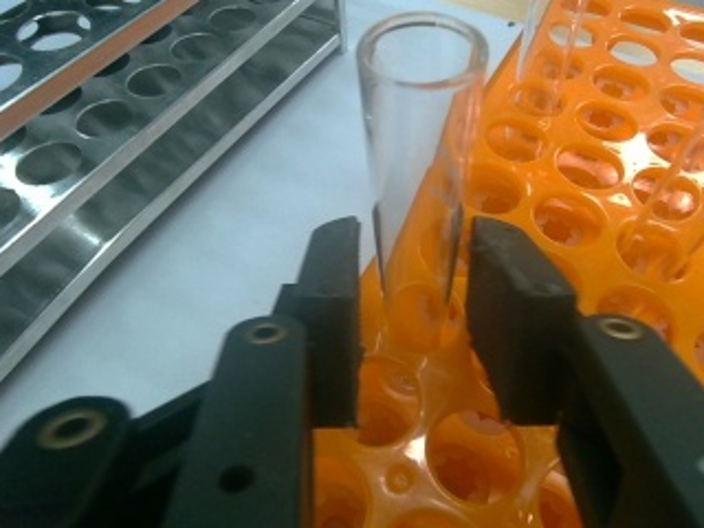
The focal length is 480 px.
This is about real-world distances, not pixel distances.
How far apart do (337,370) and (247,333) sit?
0.015 meters

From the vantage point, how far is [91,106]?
163 millimetres

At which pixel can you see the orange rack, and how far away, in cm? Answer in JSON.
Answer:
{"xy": [619, 199], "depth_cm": 12.7}

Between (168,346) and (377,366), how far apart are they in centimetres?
8.7

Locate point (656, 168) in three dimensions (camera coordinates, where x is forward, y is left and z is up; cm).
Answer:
(13.3, -8.9, 2.8)

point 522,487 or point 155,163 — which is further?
point 155,163

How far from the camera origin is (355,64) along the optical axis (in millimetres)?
247

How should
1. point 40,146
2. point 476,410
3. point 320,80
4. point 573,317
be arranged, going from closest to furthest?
point 573,317 → point 476,410 → point 40,146 → point 320,80

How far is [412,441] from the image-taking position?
94 millimetres

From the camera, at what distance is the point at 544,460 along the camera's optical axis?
3.56 inches

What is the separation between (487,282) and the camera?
8.5 cm

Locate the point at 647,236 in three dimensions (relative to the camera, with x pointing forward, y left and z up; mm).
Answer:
(120, -77, 7)

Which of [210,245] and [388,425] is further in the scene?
[210,245]

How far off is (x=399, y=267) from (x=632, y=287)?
6.5 centimetres

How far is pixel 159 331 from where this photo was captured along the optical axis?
16.4 cm

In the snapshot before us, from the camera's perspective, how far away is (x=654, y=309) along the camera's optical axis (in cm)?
10.9

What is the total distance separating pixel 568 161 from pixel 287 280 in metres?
0.101

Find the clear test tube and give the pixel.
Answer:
[421,141]

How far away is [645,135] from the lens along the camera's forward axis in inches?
5.57
